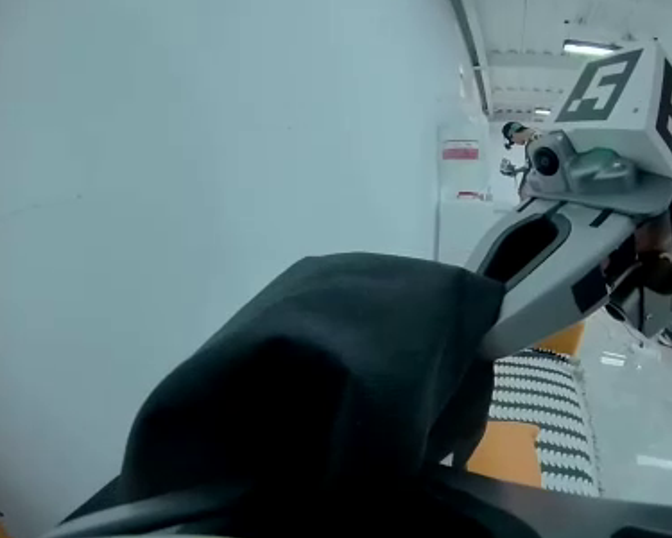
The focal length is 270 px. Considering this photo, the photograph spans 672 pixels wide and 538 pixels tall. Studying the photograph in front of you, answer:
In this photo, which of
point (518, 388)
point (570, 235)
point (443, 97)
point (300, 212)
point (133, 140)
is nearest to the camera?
point (570, 235)

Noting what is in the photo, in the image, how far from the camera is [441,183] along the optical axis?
56.33 inches

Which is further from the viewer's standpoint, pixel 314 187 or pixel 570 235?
pixel 314 187

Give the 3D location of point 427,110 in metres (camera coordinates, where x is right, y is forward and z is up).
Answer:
(0.416, 1.203, 0.762)

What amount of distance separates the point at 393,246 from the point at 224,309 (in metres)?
0.68

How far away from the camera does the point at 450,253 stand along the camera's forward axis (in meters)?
1.47

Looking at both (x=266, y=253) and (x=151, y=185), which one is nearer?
(x=151, y=185)

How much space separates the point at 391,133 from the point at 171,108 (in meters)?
0.72

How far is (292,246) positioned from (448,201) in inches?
46.00

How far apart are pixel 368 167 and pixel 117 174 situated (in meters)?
0.60

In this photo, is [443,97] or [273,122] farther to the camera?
[443,97]

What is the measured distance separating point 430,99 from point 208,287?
4.634 feet

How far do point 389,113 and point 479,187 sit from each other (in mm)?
769

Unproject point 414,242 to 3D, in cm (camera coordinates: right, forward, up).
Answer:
(33.4, 114.7, 11.7)

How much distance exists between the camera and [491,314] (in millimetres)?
117

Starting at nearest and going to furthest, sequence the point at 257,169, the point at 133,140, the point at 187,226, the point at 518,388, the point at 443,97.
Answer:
the point at 133,140
the point at 187,226
the point at 257,169
the point at 518,388
the point at 443,97

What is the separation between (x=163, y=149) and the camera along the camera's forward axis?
0.28 meters

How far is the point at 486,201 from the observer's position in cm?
132.9

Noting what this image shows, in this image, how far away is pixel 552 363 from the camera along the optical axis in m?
0.69

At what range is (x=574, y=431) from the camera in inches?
17.55

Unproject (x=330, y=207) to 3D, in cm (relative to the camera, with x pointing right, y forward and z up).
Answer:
(-1.2, 58.9, 13.3)

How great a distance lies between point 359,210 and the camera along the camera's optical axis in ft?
2.30

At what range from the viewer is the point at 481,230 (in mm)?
1361
